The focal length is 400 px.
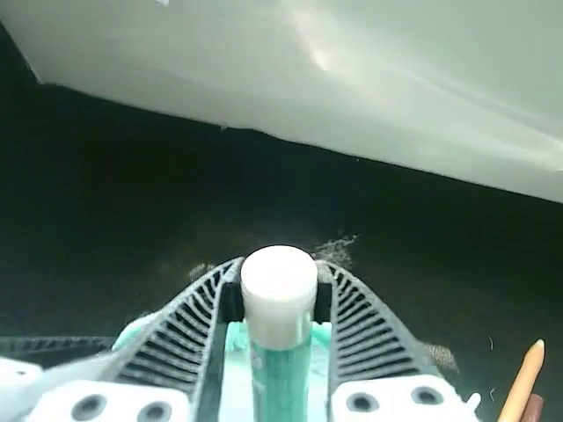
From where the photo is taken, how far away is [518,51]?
315 millimetres

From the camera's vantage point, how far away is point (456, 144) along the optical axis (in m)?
0.402

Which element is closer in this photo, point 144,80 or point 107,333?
point 107,333

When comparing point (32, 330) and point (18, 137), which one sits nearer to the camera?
point (32, 330)

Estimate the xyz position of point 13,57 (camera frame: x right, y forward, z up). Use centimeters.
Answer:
(-39.9, 56.5, 22.0)

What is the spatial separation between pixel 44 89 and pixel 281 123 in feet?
1.279

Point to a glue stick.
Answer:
(280, 368)

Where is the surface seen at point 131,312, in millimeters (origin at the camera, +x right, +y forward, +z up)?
(-147, 362, -92)

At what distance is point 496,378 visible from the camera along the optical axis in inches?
11.60

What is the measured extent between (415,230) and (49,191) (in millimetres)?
432

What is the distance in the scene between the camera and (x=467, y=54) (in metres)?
0.329

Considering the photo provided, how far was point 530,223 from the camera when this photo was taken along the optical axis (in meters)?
0.383

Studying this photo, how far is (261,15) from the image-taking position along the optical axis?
35.6 centimetres

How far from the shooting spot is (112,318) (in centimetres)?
35.9

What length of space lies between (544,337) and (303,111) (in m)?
0.309

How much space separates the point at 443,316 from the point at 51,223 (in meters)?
0.422

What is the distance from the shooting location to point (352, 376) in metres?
0.085

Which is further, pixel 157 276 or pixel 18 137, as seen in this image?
pixel 18 137
